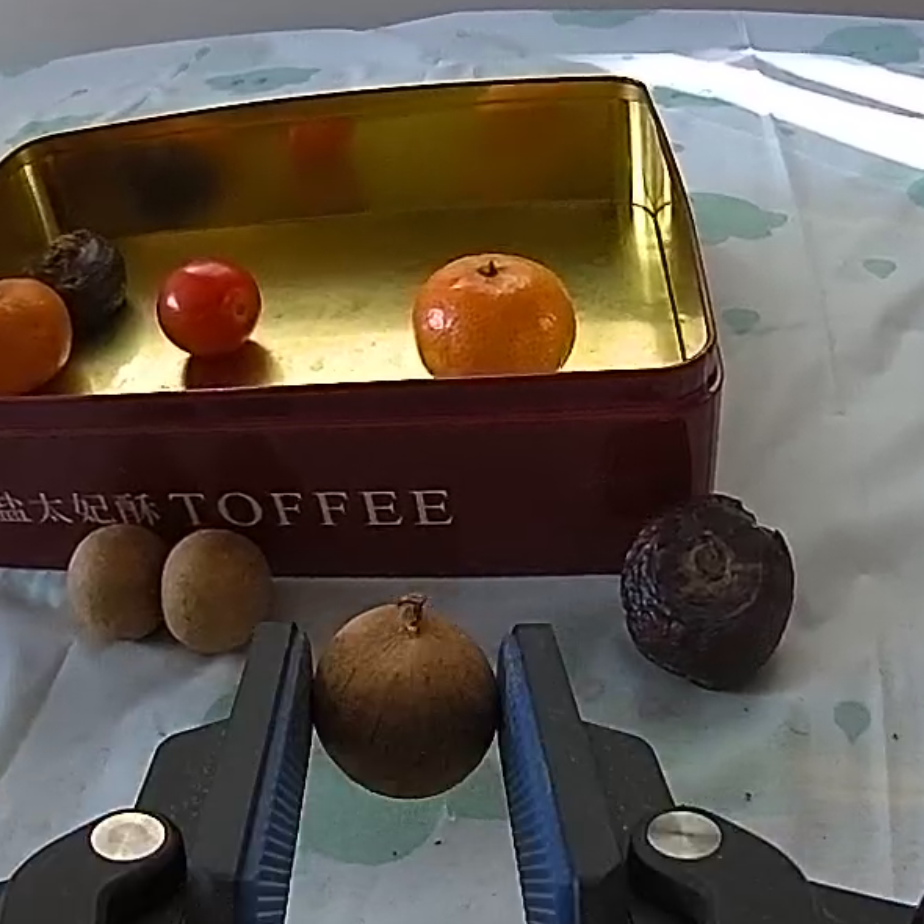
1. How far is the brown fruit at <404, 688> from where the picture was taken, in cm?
Approximately 11.2 cm.
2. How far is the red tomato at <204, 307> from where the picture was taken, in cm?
Approximately 27.7 cm.
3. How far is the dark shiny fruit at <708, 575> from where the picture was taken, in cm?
Approximately 17.1 cm.
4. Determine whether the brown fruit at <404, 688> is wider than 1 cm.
Yep.
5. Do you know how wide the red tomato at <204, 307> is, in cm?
Approximately 3.1 cm.
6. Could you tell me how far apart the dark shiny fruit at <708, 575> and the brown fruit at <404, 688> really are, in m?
Approximately 0.082 m.
